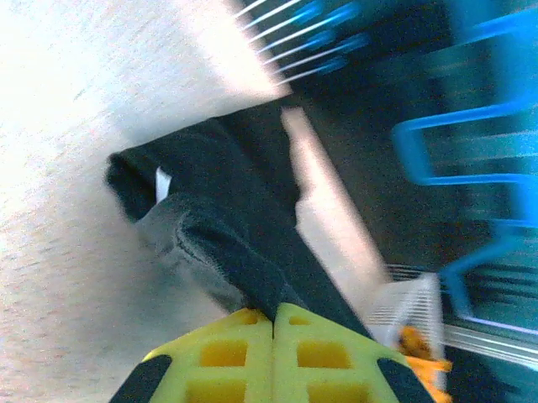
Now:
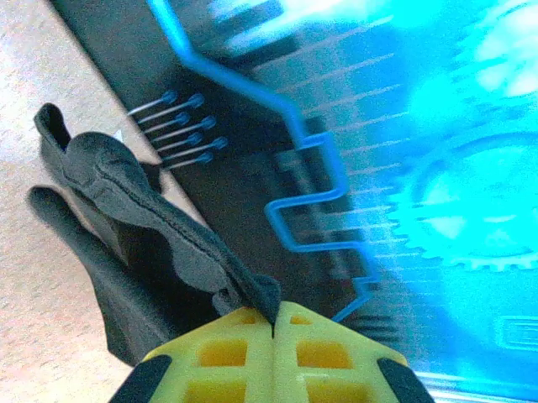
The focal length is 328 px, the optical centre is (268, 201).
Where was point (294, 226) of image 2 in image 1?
[431, 152]
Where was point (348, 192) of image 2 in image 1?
[522, 105]
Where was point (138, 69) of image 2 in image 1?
out of view
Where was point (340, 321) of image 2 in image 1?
[460, 268]
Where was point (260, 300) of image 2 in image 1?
on the gripper
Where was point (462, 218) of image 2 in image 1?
out of view
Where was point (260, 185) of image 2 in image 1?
[394, 99]
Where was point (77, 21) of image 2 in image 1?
out of view
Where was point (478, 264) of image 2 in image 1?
out of view
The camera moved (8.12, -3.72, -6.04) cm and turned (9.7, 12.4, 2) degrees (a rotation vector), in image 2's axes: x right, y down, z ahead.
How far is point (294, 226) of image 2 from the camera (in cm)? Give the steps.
In image 1: (431, 152)
Lens distortion: small
Corrected for the turn = (431, 152) rotated by (-9.7, -12.4, -2) degrees = (348, 206)
Disparity in x = 348 − 294 = 54 px
Pixels from centre = 348 − 268 = 80 px
Depth = (focal length × move right − pixels from centre × move ahead) ÷ disparity = (328 × 8.12 − 80 × (-6.04)) ÷ 54 = (2663.36 − (-483.2)) ÷ 54 = 3146.56 ÷ 54 = 58.3 cm
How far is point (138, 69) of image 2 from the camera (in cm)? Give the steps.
In image 1: out of view, so can't triangulate
Estimated depth ≈ 46.8 cm
